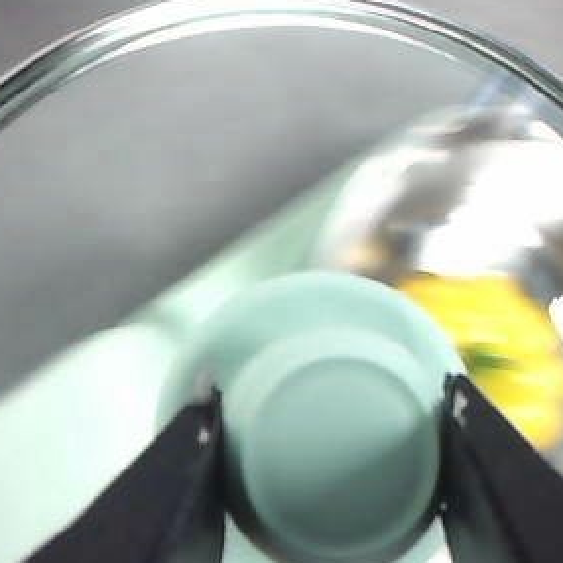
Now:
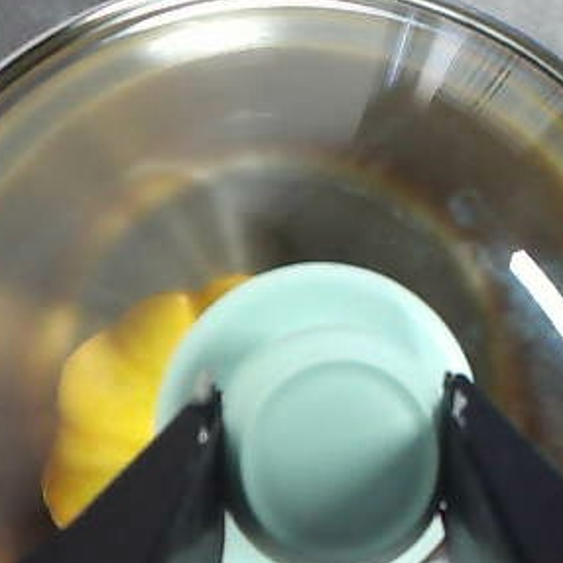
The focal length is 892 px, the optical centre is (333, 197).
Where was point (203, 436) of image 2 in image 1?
on the gripper
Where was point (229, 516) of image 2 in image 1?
moved
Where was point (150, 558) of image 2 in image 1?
on the gripper
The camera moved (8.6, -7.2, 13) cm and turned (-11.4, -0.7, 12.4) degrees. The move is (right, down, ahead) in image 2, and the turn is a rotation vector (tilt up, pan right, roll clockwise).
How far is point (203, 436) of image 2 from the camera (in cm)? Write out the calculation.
Same point in image 1: it moves with the camera, so can't triangulate
Depth by eye ≈ 10.5 cm
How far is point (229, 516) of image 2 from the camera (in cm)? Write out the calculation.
Same point in image 1: it moved, so can't triangulate
Depth by eye ≈ 11.4 cm
